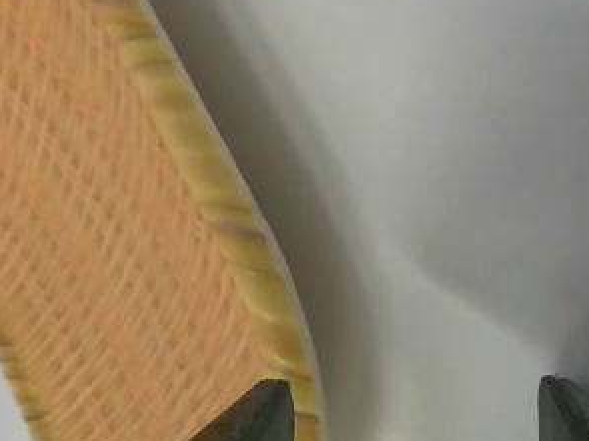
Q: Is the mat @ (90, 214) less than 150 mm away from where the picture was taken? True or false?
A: false
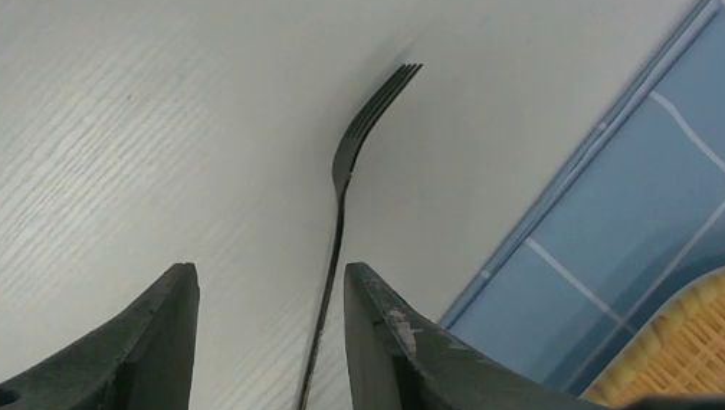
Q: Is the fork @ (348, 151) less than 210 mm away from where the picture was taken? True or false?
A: false
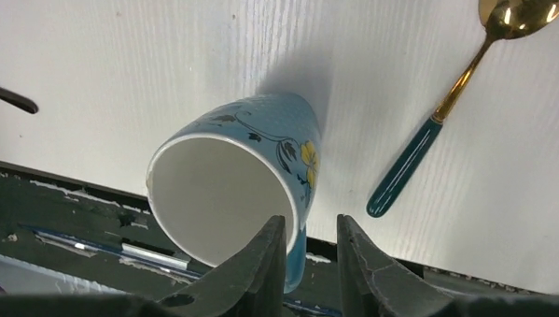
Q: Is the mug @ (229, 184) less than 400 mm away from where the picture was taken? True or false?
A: true
